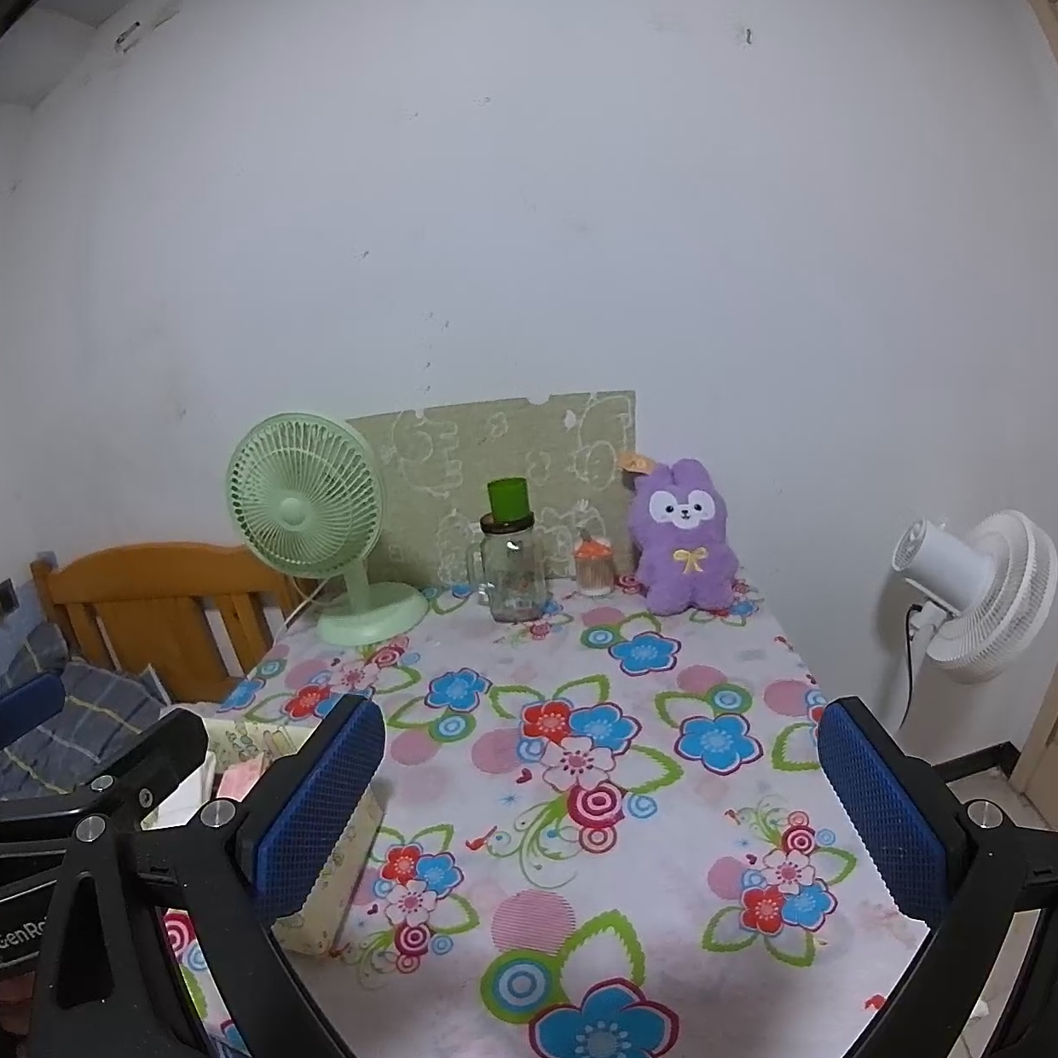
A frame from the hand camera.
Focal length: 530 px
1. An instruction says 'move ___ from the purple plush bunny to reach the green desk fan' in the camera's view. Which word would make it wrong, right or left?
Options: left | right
right
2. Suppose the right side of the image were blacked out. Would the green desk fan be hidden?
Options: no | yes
no
